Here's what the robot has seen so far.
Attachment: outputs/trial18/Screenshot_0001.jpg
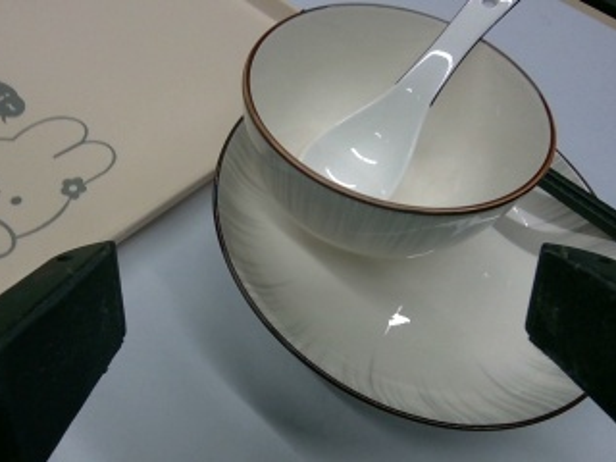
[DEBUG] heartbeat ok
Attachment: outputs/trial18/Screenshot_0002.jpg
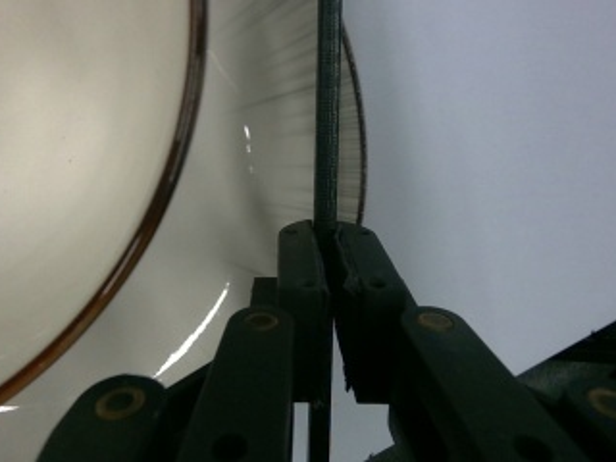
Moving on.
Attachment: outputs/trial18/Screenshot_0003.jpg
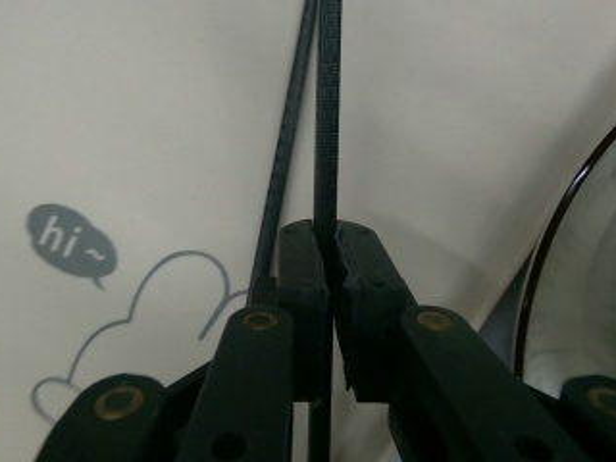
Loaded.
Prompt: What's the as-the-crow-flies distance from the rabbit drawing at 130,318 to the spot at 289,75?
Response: 0.090 m

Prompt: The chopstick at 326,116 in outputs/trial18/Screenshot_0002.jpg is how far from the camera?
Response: 0.085 m

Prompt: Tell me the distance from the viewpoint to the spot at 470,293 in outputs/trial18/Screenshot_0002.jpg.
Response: 0.168 m

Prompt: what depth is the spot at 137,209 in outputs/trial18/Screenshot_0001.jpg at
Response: 0.185 m

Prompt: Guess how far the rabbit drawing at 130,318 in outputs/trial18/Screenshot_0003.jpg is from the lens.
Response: 0.127 m

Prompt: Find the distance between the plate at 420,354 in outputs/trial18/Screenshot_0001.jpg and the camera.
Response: 0.162 m

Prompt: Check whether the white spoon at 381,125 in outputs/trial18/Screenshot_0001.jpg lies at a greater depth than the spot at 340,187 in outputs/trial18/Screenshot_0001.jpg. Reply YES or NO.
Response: YES

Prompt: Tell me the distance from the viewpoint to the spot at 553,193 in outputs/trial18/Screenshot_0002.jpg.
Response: 0.172 m

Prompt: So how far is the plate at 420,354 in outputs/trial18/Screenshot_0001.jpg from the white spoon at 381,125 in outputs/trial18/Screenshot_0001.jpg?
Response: 0.098 m

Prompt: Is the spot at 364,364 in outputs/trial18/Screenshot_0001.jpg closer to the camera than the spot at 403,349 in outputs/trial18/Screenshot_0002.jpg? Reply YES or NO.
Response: NO

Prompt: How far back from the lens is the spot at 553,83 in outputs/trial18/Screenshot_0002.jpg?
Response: 0.160 m

